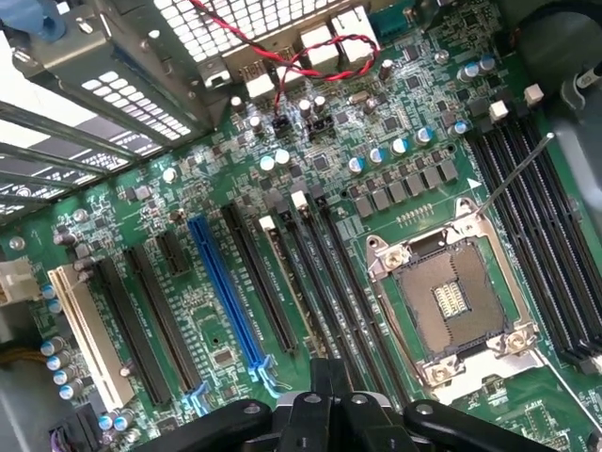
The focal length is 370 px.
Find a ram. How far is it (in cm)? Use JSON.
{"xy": [286, 273], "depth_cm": 21.5}
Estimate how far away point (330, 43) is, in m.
0.18
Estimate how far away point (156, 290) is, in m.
0.22
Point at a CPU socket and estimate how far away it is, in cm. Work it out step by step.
Location: (452, 302)
Opposite edges: (424, 232), (484, 379)
Span in the image = sqrt((484 - 424)**2 + (379 - 232)**2) = 159 px
Physical span ~ 8.8 cm
Depth = focal length * physical span / span in the image = 370 * 8.8 / 159 = 20.5 cm
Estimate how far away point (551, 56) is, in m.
0.19
